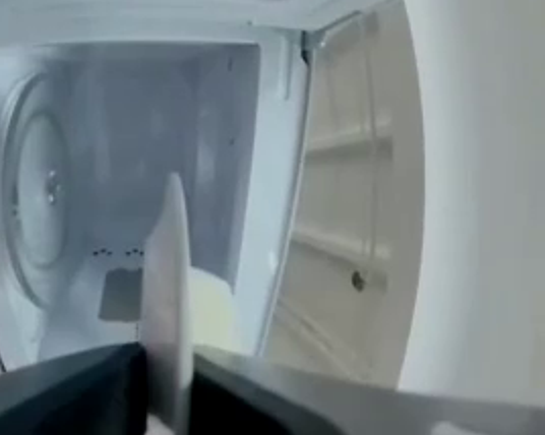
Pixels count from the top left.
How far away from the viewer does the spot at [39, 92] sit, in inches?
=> about 8.5 inches
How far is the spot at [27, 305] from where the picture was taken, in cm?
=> about 20.9 centimetres
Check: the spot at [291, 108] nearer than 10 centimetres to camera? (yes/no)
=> no
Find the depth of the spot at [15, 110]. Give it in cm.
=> about 17.0 centimetres
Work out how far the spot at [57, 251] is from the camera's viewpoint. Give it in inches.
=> about 11.4 inches
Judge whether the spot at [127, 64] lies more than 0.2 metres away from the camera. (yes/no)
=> yes
